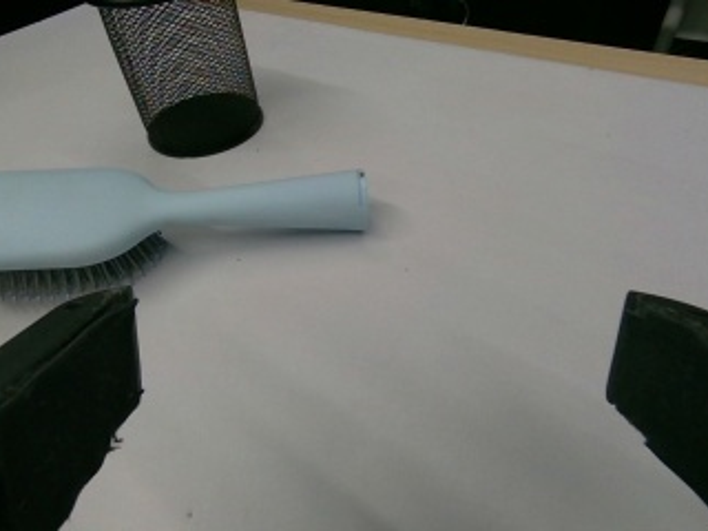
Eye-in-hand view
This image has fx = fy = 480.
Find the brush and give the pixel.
x=76, y=217

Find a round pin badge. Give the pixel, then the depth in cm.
This photo doesn't show any round pin badge.

